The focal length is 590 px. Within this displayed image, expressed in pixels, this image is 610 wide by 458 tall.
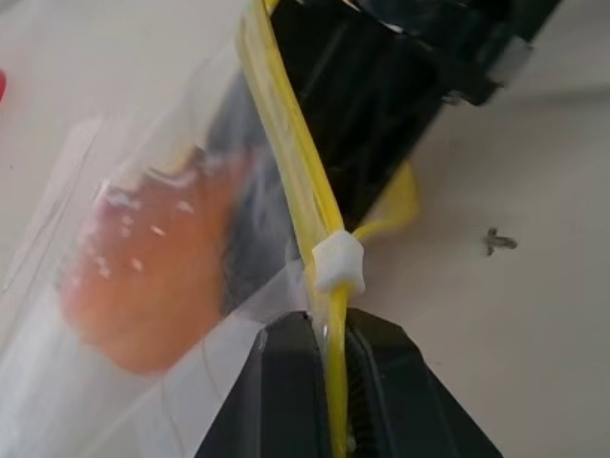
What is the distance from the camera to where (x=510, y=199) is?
0.143 meters

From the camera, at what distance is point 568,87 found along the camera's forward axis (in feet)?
0.497

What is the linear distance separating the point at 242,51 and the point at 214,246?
0.049 metres

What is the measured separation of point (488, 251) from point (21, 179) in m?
0.277

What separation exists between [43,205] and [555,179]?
0.241 m

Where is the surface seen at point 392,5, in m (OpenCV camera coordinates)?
(0.016, -0.040, 0.110)

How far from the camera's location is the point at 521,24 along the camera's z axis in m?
0.122

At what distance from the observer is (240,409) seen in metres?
0.070

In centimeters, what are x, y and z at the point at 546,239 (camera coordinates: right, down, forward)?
(5.3, 0.3, 13.3)

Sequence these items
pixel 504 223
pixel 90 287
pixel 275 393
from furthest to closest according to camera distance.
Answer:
pixel 90 287, pixel 504 223, pixel 275 393

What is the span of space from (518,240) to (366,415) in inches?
3.16

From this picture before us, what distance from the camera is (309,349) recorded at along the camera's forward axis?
79 millimetres

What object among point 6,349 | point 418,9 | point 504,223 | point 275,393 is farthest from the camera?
point 6,349

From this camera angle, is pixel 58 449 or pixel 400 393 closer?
pixel 400 393

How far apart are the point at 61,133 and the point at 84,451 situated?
0.668ft

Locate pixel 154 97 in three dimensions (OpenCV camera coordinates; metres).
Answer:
(-0.071, -0.061, 0.279)

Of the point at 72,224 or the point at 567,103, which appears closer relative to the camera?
the point at 567,103

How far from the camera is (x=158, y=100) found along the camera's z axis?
0.276 m

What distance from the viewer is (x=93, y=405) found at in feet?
0.609

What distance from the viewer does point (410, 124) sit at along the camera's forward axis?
12.8cm

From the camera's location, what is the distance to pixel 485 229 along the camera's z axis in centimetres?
14.2

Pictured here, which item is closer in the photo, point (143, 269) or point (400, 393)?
point (400, 393)

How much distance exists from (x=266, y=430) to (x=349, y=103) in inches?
3.15
